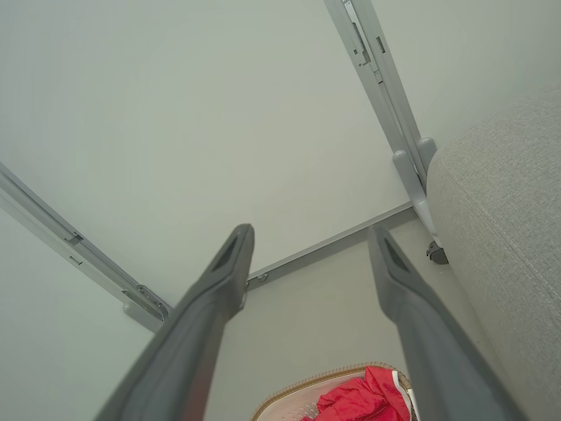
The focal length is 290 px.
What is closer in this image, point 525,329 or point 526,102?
point 525,329

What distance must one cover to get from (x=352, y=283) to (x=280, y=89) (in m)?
0.538

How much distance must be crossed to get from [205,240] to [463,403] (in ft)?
2.999

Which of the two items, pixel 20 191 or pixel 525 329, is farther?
pixel 20 191

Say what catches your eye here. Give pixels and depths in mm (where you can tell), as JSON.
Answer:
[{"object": "basket", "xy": [300, 385], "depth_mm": 479}, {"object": "floor", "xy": [306, 328], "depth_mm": 763}, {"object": "black caster", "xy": [436, 253]}, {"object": "grey seat", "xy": [557, 233], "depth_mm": 227}]

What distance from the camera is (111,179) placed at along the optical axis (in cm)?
83.5

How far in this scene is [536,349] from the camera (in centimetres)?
22.0

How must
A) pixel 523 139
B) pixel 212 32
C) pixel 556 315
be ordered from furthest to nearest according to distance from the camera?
pixel 212 32 > pixel 523 139 > pixel 556 315

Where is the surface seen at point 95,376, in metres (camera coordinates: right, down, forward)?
(-0.490, 0.442, 0.779)

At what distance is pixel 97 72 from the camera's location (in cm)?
68.4

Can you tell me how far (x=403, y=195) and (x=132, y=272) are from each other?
922 millimetres

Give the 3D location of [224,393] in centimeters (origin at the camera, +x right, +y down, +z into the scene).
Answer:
(-14.8, 48.4, 76.3)

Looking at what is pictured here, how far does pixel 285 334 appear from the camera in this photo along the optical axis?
791mm

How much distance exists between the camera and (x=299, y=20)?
598 mm

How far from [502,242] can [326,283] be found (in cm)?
60.6

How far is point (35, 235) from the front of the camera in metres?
0.801

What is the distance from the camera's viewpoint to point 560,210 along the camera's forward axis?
23.5cm

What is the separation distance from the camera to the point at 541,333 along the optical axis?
214mm
